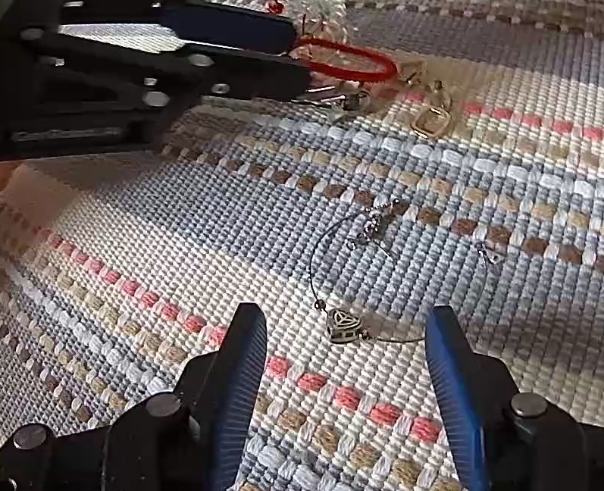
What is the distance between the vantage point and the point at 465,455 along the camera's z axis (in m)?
0.074

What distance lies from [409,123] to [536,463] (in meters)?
0.151

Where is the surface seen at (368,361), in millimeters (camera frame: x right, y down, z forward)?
(20, 37, 143)

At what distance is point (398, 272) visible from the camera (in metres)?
0.155

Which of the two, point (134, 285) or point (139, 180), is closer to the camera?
point (134, 285)

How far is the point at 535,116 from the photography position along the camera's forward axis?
16.6cm

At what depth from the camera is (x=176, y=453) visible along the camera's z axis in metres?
0.069

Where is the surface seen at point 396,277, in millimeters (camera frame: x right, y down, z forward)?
(32, 11, 154)

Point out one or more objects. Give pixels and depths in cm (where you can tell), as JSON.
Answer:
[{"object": "red bracelet", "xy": [349, 65]}, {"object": "small charm", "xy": [345, 326], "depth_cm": 15.2}]

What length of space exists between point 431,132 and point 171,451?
0.154 metres

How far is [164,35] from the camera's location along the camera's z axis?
292 mm

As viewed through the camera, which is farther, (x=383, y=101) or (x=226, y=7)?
(x=383, y=101)

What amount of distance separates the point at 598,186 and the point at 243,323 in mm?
132

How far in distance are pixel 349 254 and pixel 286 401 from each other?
2.20 inches

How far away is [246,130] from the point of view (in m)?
0.213

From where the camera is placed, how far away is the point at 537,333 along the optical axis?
0.422 feet

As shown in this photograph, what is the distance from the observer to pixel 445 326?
4.22 inches

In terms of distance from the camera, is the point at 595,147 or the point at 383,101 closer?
the point at 595,147
